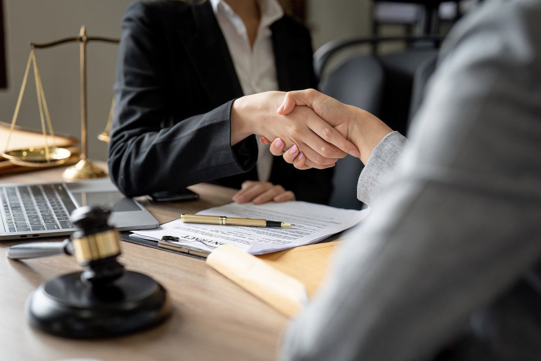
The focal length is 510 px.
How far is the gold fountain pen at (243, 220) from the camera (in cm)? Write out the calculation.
Edges: (180, 218), (293, 224)
Actual span parallel to the image plane ~ 19.8 cm
Span in the image = sqrt((293 - 180)**2 + (224 - 218)**2) = 113 px
Depth = focal length * actual span / span in the image = 510 * 19.8 / 113 = 89.4 cm
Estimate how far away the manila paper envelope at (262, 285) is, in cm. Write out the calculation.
Edges: (214, 249), (304, 306)
Actual span parallel to the image plane ~ 13.2 cm
Span in the image = sqrt((304 - 214)**2 + (306 - 249)**2) = 107 px
Depth = focal length * actual span / span in the image = 510 * 13.2 / 107 = 62.9 cm
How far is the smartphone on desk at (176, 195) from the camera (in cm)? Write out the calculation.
Edges: (148, 197), (197, 194)
Actual span parallel to the image plane ~ 10.4 cm
Span in the image = sqrt((197 - 148)**2 + (197 - 194)**2) = 49 px
Depth = focal length * actual span / span in the image = 510 * 10.4 / 49 = 108.2 cm
